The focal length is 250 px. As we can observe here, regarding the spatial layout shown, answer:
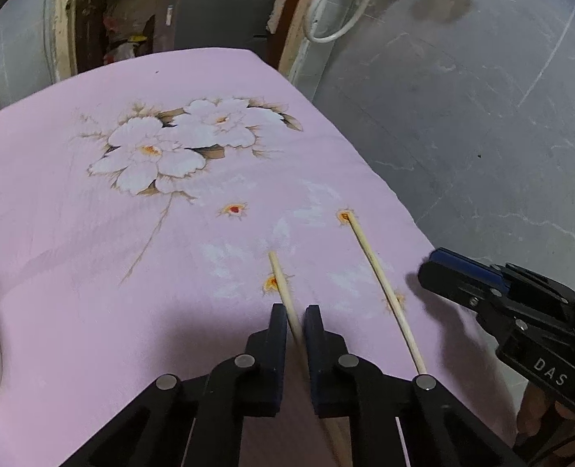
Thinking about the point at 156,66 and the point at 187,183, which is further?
the point at 156,66

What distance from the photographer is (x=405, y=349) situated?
0.403 feet

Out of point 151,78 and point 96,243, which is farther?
point 151,78

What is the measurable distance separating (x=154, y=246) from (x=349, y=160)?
0.562 feet

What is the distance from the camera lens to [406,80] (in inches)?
20.77

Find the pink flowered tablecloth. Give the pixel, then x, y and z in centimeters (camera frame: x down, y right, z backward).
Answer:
(93,249), at (0.7, -11.0, -11.3)

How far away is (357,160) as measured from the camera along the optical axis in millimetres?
219

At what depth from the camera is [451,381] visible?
0.11m

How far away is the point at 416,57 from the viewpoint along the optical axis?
472mm

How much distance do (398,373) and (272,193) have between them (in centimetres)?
13.5

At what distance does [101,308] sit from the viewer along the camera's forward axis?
3.86 inches

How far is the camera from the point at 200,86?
237 millimetres

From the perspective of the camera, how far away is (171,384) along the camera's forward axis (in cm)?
6.3

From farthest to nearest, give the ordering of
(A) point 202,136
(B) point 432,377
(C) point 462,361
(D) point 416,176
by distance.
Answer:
(D) point 416,176
(A) point 202,136
(C) point 462,361
(B) point 432,377

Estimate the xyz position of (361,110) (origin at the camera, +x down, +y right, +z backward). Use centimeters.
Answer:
(-38.4, 22.6, -69.9)

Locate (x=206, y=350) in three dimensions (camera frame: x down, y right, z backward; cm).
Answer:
(5.3, -3.7, -10.2)

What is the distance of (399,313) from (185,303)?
11.7cm

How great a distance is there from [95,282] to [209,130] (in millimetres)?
148
